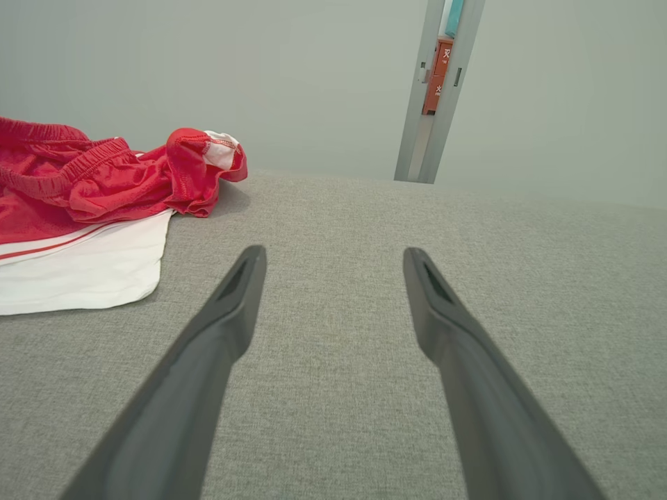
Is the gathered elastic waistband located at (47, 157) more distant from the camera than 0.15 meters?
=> yes
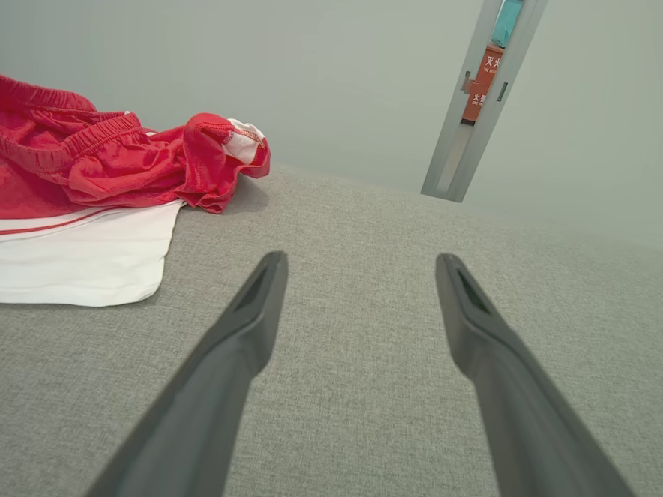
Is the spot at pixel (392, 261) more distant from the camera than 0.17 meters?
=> yes
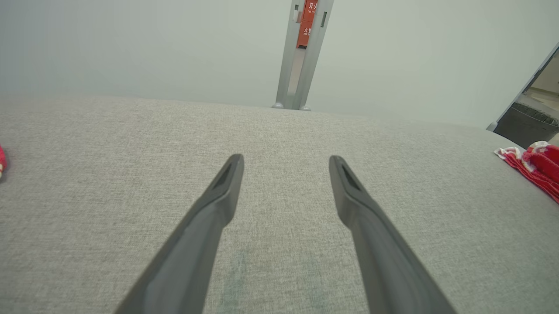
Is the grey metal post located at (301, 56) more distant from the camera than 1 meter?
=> no
